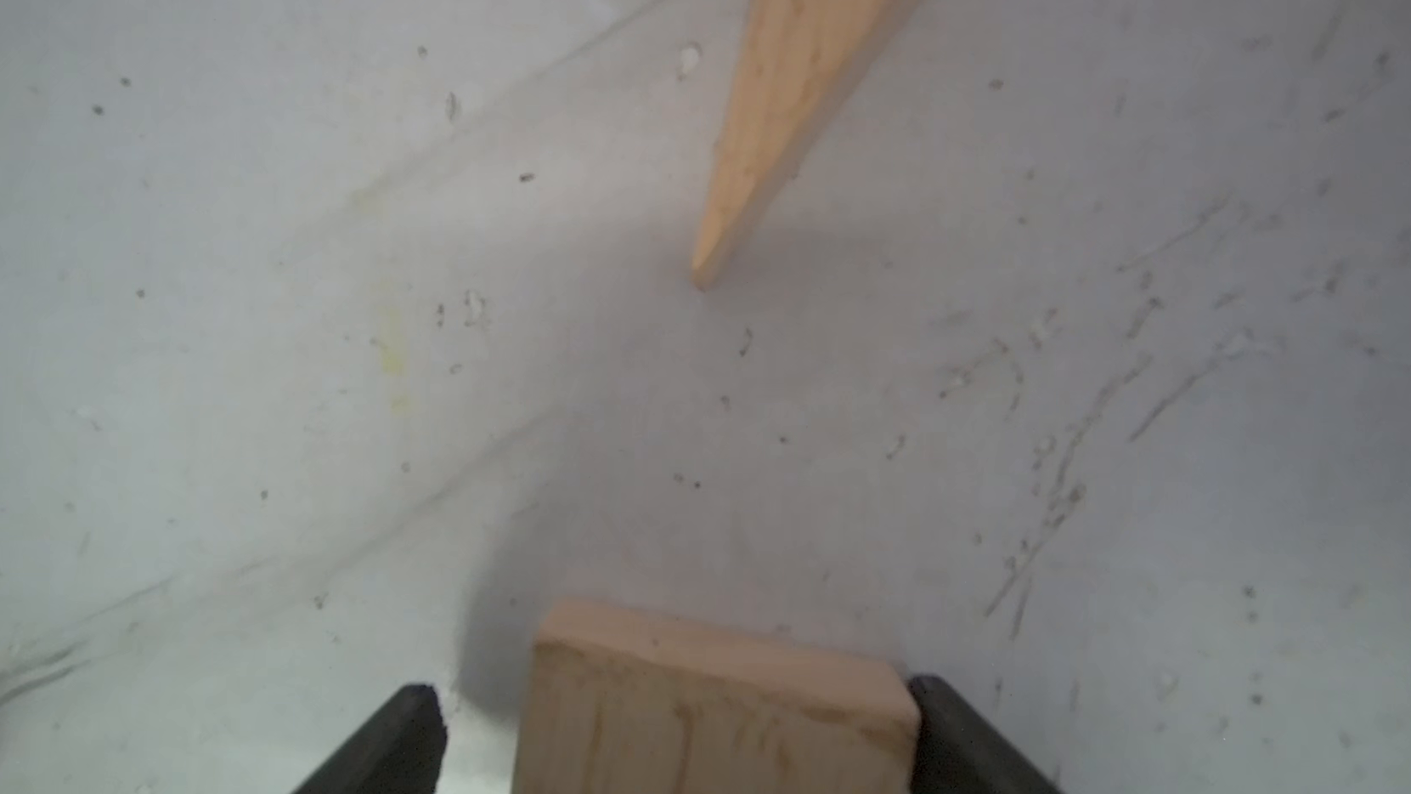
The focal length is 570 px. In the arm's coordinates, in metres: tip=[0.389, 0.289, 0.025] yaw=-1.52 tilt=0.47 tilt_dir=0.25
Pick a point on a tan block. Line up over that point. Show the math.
Tan block: pixel (708, 761)
Where the gripper would land: (670, 716)
Gap right in the picture ≈ 0.006 m
Gap up in the picture ≈ -0.004 m
Picture right, in the arm's axes = (cos(yaw), sin(yaw)) = (cos(-1.52), sin(-1.52)) = (0.051, -0.999)
Picture up, in the arm's axes = (-sin(yaw), cos(yaw)) = (0.999, 0.051)
Move = gap right × picture right + gap up × picture up = 0.006 × (0.051, -0.999) + (-0.004) × (0.999, 0.051) = (-0.004, -0.006) m
Target = tip + move = (0.389, 0.289) + (-0.004, -0.006) = (0.385, 0.283) m
Length of the move = √((-0.004)² + (-0.006)²) = 0.007 m
Lined up already (within 0.02 m)? 0.007 < 0.02, so yes
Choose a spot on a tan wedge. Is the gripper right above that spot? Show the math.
Tan wedge: pixel (811, 48)
Where the gripper would land: (670, 716)
Gap right in the picture ≈ 0.021 m
Gap up in the picture ≈ 0.100 m
Picture right, in the arm's axes = (cos(yaw), sin(yaw)) = (cos(-1.52), sin(-1.52)) = (0.051, -0.999)
Picture up, in the arm's axes = (-sin(yaw), cos(yaw)) = (0.999, 0.051)
Move = gap right × picture right + gap up × picture up = 0.021 × (0.051, -0.999) + 0.100 × (0.999, 0.051) = (0.101, -0.016) m
Target = tip + move = (0.389, 0.289) + (0.101, -0.016) = (0.490, 0.273) m
Length of the move = √(0.101² + (-0.016)²) = 0.102 m
Lined up (within 0.02 m)? 0.102 ≥ 0.02, so no
